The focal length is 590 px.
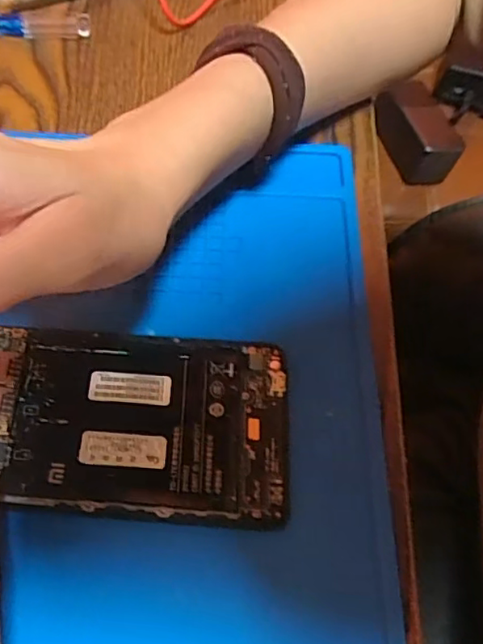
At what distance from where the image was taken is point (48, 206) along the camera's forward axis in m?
0.159

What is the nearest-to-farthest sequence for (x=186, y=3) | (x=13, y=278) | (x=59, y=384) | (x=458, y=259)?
1. (x=13, y=278)
2. (x=59, y=384)
3. (x=186, y=3)
4. (x=458, y=259)

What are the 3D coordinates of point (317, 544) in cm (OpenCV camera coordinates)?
(2.5, 7.5, 19.4)

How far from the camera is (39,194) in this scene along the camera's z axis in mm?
157

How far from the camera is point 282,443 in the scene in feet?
0.693

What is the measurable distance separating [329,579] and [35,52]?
31.5 centimetres

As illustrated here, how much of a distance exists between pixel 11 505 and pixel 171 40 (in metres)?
0.282

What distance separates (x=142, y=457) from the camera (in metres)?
0.201

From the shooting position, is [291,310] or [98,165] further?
[291,310]

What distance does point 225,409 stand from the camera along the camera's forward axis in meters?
0.216

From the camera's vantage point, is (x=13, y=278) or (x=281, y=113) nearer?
(x=13, y=278)

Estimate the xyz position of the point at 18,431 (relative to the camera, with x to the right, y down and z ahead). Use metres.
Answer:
(-0.080, 0.039, 0.199)

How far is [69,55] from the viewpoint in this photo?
343 mm

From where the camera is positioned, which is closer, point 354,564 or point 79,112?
point 354,564

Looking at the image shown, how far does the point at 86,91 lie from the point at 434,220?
1.213 ft

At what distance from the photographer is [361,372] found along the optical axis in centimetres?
23.8

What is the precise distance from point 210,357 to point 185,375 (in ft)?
0.041

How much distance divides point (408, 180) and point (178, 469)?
63.9 cm

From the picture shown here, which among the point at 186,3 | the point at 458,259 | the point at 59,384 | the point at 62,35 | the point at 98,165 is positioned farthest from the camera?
the point at 458,259

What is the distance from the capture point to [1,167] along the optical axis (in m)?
0.149

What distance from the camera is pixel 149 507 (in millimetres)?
190

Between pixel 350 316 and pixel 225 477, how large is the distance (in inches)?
3.56

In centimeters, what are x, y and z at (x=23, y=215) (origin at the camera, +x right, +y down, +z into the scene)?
(-5.9, -2.9, 15.7)
